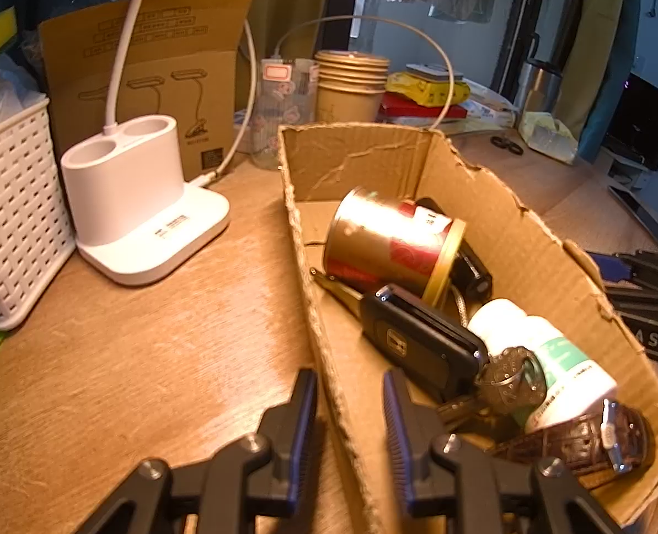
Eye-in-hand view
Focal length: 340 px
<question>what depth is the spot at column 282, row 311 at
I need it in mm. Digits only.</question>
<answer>181</answer>
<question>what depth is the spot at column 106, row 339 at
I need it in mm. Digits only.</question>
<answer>152</answer>
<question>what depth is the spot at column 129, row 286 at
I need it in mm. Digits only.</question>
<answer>182</answer>
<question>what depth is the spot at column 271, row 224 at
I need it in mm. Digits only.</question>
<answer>241</answer>
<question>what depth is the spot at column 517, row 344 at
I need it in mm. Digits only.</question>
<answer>123</answer>
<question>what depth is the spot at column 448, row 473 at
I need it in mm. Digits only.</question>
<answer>66</answer>
